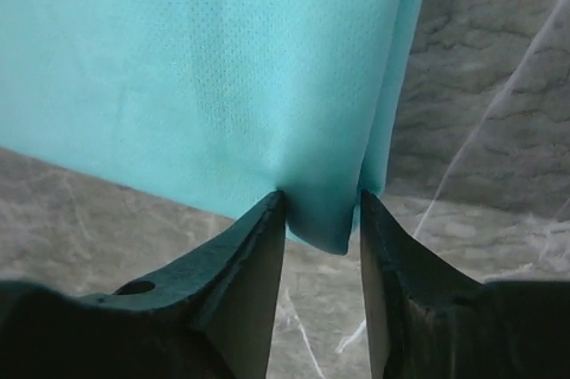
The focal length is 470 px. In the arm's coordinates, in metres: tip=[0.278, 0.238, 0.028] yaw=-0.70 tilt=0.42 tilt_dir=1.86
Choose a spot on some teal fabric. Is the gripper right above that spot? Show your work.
Teal fabric: at (184, 33)
Going straight down, the gripper lands at: (321, 204)
Error right in the picture ≈ -0.043 m
Error up in the picture ≈ 0.050 m
Picture right, in the arm's axes = (cos(yaw), sin(yaw)) = (cos(-0.70), sin(-0.70)) = (0.765, -0.644)
Picture up, in the arm's axes = (-sin(yaw), cos(yaw)) = (0.644, 0.765)
Move = error right × picture right + error up × picture up = -0.043 × (0.765, -0.644) + 0.050 × (0.644, 0.765) = (-0.001, 0.066) m
New position = tip + move = (0.278, 0.238) + (-0.001, 0.066) = (0.277, 0.304) m
Distance to move = √((-0.001)² + 0.066²) = 0.066 m
Lined up (within 0.02 m)? 0.066 ≥ 0.02, so no
